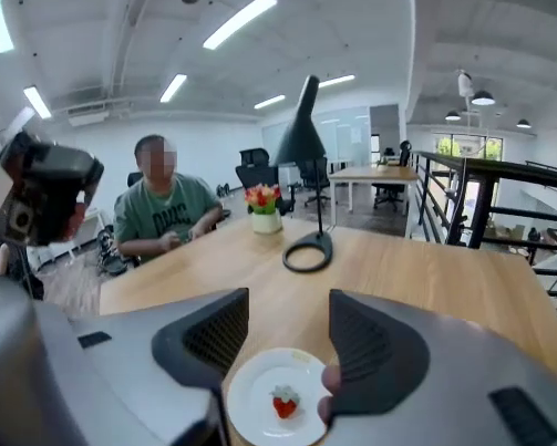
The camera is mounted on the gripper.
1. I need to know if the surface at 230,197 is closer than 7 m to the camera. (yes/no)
yes
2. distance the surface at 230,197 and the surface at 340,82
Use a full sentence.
distance from the surface at 230,197 to the surface at 340,82 is roughly 4.95 m
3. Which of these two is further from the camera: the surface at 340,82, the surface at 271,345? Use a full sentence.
Of the two, the surface at 340,82 and the surface at 271,345, the farther is the surface at 340,82.
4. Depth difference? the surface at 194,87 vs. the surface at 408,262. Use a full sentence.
Seen from the camera, the surface at 194,87 lies further off than the surface at 408,262 by about 3.56 m.
